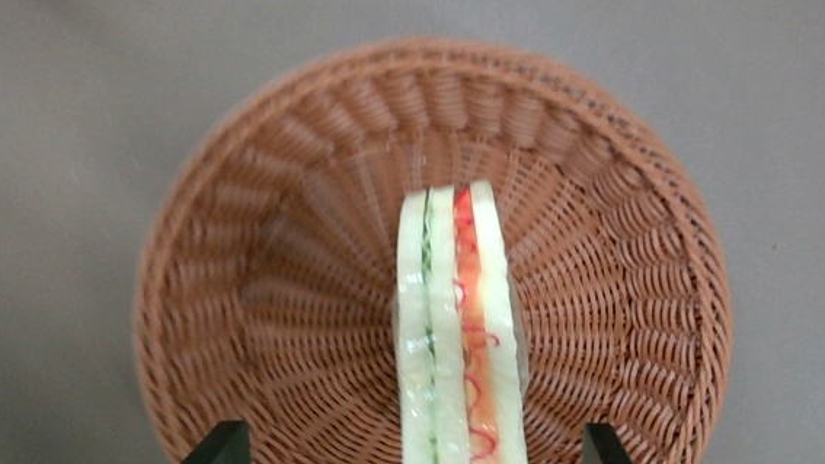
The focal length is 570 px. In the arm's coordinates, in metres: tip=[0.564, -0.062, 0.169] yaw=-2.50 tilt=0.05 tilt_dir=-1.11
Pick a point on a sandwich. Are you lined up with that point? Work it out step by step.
Sandwich: pixel (459, 360)
Spot straight below the gripper: (430, 360)
Gap right in the image ≈ 0.011 m
Gap up in the image ≈ 0.000 m
Image right, in the arm's axes = (cos(yaw), sin(yaw)) = (cos(-2.50), sin(-2.50)) = (-0.801, -0.598)
Image up, in the arm's axes = (-sin(yaw), cos(yaw)) = (0.598, -0.801)
Move = gap right * image right + gap up * image up = 0.011 * (-0.801, -0.598) + 0.000 * (0.598, -0.801) = (-0.009, -0.007) m
Target = tip + move = (0.564, -0.062) + (-0.009, -0.007) = (0.555, -0.069) m
Distance to move = sqrt((-0.009)^2 + (-0.007)^2) = 0.011 m
Lined up (within 0.02 m)? 0.011 < 0.02, so yes
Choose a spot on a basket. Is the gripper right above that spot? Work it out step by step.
Basket: pixel (255, 272)
Spot straight below the gripper: (430, 360)
Gap right in the image ≈ -0.102 m
Gap up in the image ≈ 0.024 m
Image right, in the arm's axes = (cos(yaw), sin(yaw)) = (cos(-2.50), sin(-2.50)) = (-0.801, -0.598)
Image up, in the arm's axes = (-sin(yaw), cos(yaw)) = (0.598, -0.801)
Move = gap right * image right + gap up * image up = -0.102 * (-0.801, -0.598) + 0.024 * (0.598, -0.801) = (0.096, 0.042) m
Target = tip + move = (0.564, -0.062) + (0.096, 0.042) = (0.660, -0.020) m
Distance to move = sqrt(0.096^2 + 0.042^2) = 0.105 m
Lined up (within 0.02 m)? 0.105 >= 0.02, so no
